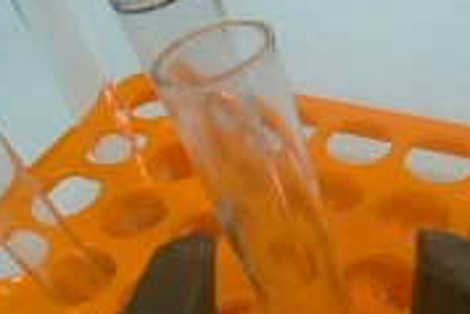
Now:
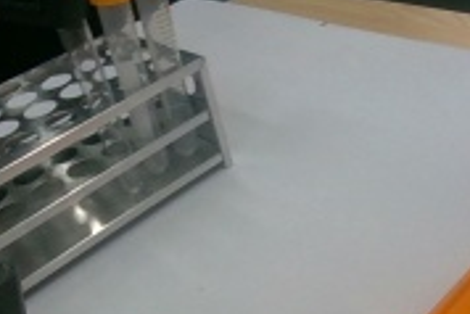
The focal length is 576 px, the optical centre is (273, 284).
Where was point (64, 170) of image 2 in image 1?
out of view
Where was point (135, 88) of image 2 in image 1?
out of view
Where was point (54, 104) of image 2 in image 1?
out of view
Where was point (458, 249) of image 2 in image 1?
hidden
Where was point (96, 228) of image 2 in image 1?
out of view
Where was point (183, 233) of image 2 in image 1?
out of view
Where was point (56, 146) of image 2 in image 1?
out of view
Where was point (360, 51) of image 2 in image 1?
out of view
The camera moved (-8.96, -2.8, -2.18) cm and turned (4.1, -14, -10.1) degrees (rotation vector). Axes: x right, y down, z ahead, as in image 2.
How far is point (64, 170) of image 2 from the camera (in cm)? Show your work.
In image 1: out of view, so can't triangulate
Depth ≈ 31.0 cm
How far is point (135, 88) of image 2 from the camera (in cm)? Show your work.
In image 1: out of view, so can't triangulate
Depth ≈ 30.8 cm
